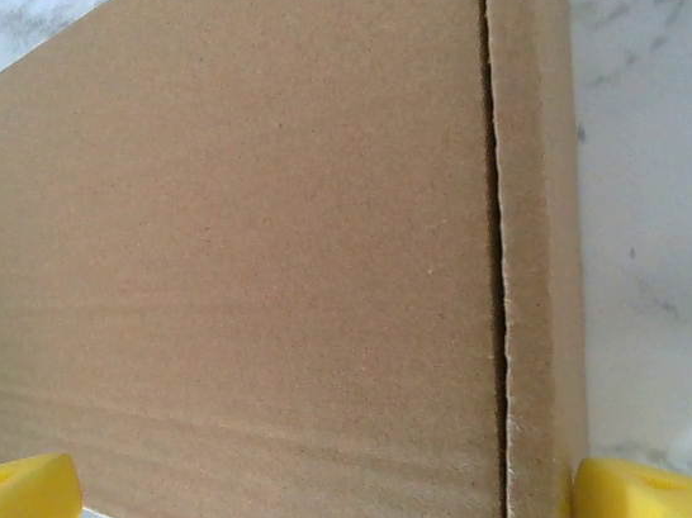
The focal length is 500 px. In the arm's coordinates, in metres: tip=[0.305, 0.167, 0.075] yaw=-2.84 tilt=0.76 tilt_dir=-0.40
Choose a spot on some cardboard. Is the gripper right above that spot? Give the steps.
Cardboard: at (230, 279)
Where the gripper would land: (366, 462)
Offset right in the picture: about -0.040 m
Offset up in the picture: about 0.040 m
Picture right, in the arm's axes = (cos(yaw), sin(yaw)) = (cos(-2.84), sin(-2.84)) = (-0.955, -0.297)
Picture up, in the arm's axes = (-sin(yaw), cos(yaw)) = (0.297, -0.955)
Move = offset right * picture right + offset up * picture up = -0.040 * (-0.955, -0.297) + 0.040 * (0.297, -0.955) = (0.050, -0.026) m
Goal = tip + move = (0.305, 0.167) + (0.050, -0.026) = (0.355, 0.141) m
Distance to move = sqrt(0.050^2 + (-0.026)^2) = 0.056 m
Lined up (within 0.02 m)? 0.056 >= 0.02, so no
